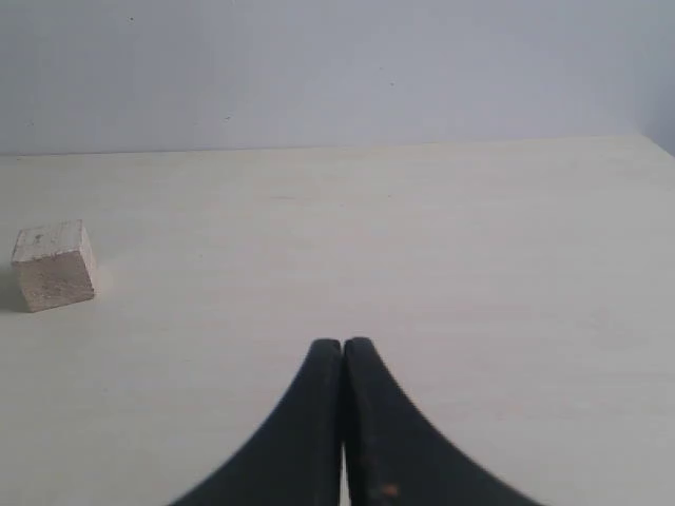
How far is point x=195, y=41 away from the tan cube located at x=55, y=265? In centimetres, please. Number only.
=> 32.8
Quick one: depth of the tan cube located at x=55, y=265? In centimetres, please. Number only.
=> 41.2
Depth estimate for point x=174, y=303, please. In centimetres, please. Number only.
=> 43.2
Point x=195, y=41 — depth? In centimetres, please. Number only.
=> 61.6
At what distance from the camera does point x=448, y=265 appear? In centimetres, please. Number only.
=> 47.0
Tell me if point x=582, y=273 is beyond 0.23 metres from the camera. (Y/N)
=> Y
